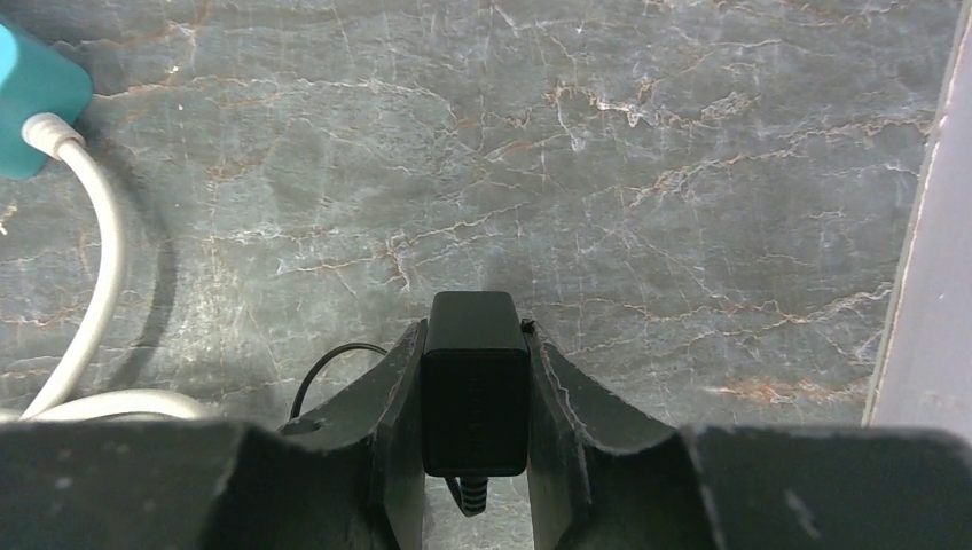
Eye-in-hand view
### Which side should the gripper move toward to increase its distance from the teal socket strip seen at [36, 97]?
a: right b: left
a

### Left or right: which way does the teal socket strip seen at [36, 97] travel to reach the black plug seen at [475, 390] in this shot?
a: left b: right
b

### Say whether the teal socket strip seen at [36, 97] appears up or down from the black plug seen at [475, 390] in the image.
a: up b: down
a

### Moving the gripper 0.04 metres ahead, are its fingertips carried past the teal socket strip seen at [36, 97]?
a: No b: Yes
a

